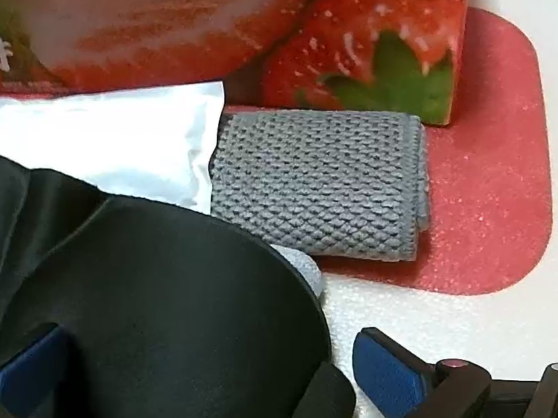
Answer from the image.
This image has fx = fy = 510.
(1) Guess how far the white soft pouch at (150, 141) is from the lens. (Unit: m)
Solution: Looks like 0.192 metres.
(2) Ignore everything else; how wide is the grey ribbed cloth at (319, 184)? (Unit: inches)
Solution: Close to 3.0 inches.
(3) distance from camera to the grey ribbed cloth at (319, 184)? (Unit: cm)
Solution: Depth: 16.6 centimetres.
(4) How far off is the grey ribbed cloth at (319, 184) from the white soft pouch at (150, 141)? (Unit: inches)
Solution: approx 2.6 inches
